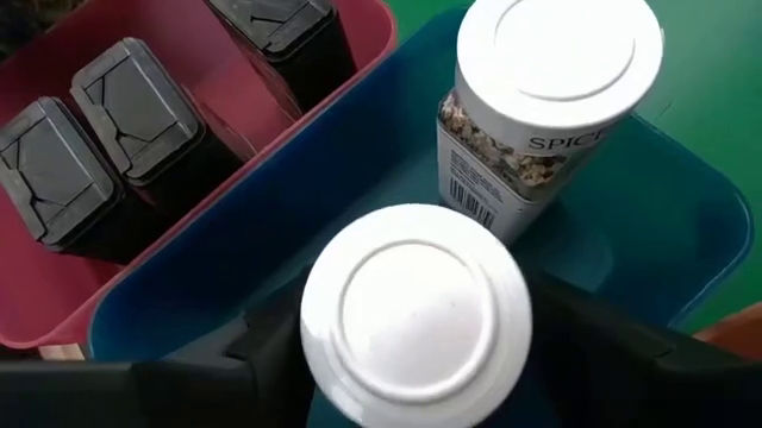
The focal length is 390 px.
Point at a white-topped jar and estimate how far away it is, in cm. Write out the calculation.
Position in the image: (414, 315)
Opposite edges: (300, 315), (531, 315)
Size in pixels = 531 − 300 = 231 px
Real size ≈ 4.5 cm
Depth = focal length × real size ÷ size in pixels = 390 × 4.5 ÷ 231 = 7.6 cm
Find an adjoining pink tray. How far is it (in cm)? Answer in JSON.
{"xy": [257, 113], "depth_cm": 22.5}
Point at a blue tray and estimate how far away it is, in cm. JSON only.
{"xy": [667, 238], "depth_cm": 14.3}
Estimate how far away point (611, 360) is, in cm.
6.5
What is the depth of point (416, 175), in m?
0.199
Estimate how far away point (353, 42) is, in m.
0.175
